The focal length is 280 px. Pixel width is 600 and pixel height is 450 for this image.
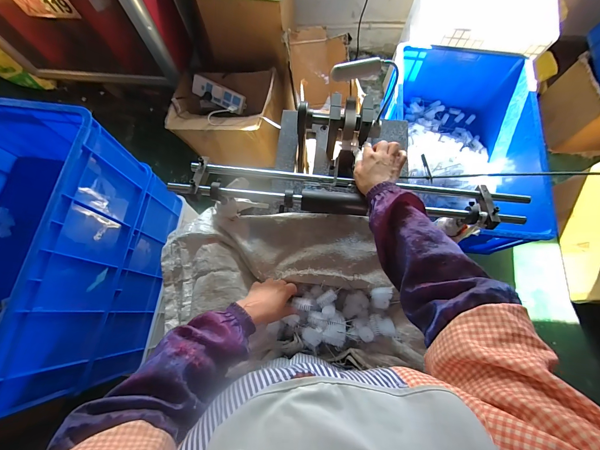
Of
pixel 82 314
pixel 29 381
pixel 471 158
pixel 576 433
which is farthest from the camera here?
pixel 471 158

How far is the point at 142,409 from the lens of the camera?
12.82 inches

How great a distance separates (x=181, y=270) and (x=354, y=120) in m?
0.484

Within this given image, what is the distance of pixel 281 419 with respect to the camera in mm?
215

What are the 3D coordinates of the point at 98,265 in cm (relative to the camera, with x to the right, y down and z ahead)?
(-47.6, 9.7, 69.1)

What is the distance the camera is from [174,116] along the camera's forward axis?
1262 mm

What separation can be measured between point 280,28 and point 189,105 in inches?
21.47

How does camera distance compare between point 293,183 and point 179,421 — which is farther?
point 293,183

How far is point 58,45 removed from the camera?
4.464ft

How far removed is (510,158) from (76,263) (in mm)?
1203

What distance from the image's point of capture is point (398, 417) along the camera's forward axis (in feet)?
0.726

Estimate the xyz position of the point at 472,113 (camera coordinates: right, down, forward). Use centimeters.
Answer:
(64.5, -41.3, 101.9)

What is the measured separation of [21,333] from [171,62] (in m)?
1.116

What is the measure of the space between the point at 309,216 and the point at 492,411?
440 millimetres

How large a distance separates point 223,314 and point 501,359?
356 mm

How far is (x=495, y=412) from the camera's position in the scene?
0.209 metres

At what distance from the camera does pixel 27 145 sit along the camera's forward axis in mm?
883

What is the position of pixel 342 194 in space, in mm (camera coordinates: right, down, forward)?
(81, -57, 516)

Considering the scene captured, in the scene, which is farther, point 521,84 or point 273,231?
point 521,84

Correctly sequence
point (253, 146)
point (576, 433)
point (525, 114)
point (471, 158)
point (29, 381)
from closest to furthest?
1. point (576, 433)
2. point (29, 381)
3. point (525, 114)
4. point (471, 158)
5. point (253, 146)

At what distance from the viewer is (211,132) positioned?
1158mm

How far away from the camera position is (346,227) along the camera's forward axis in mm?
606
